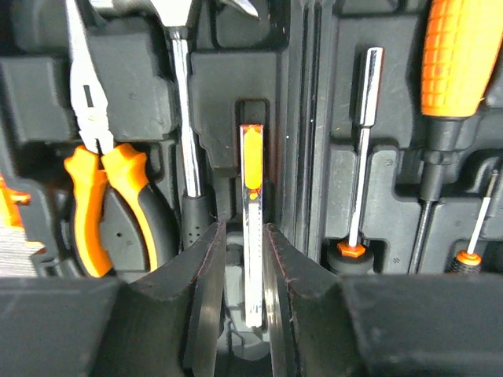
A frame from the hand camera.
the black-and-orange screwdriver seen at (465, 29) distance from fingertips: 0.124 metres
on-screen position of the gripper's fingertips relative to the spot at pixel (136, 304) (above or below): above
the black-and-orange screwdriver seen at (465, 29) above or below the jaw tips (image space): above
